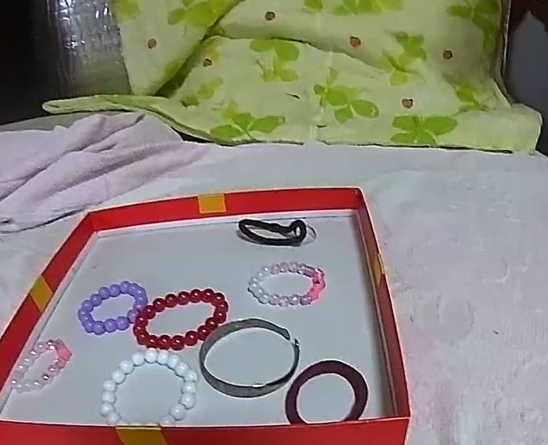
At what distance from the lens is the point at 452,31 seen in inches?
31.80

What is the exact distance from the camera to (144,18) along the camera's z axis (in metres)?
0.87

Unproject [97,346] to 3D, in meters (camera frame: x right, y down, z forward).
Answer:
(-0.126, 0.081, 0.321)

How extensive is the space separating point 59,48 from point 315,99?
0.64m

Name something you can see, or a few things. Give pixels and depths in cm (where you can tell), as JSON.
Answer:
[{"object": "shallow red tray", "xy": [178, 441], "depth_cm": 22.7}, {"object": "small pink-and-white bead bracelet", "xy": [288, 284]}, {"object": "dark maroon ring bangle", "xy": [327, 390]}, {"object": "red bead bracelet", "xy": [178, 320]}, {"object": "grey metal bangle", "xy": [249, 370]}, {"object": "white bead bracelet", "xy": [151, 386]}]

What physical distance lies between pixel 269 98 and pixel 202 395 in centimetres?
60.1

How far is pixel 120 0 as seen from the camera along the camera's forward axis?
0.89 metres

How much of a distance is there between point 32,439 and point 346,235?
0.965 ft

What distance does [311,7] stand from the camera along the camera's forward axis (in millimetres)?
833

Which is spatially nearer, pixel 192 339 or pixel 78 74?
pixel 192 339

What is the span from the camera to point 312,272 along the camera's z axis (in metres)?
0.37

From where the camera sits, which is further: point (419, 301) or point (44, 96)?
point (44, 96)

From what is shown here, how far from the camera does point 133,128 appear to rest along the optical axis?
0.66m

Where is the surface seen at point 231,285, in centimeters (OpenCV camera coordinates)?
(-3.3, 4.7, 36.8)

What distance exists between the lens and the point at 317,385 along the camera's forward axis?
272 mm

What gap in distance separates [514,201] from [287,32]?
512mm

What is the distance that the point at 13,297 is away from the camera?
15.70 inches

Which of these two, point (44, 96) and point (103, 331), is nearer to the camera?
point (103, 331)
